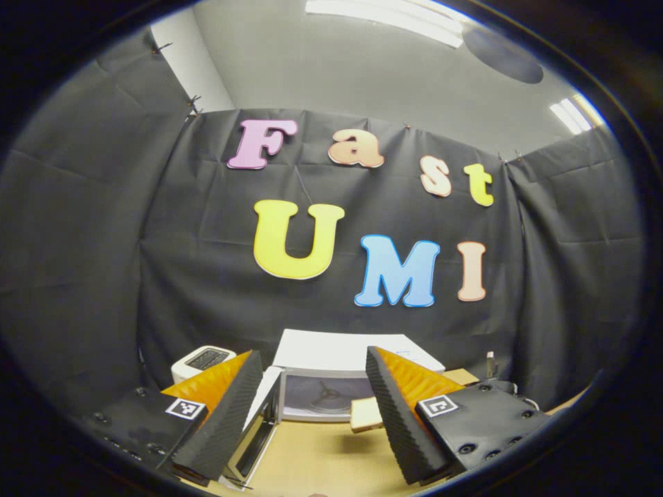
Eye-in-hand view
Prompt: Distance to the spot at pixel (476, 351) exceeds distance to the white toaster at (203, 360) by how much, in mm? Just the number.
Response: 339

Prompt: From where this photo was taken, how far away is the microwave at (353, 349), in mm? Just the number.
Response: 561

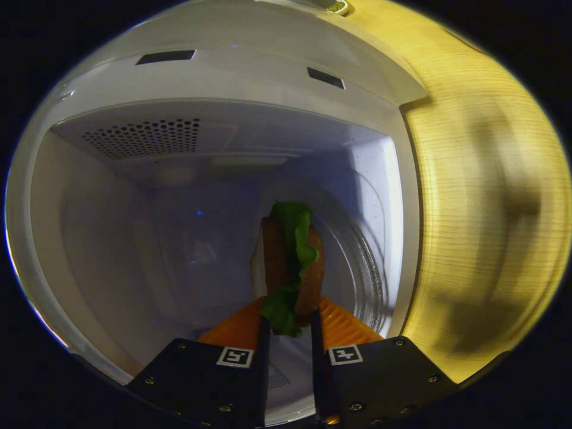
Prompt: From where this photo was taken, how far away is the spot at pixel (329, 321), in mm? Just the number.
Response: 88

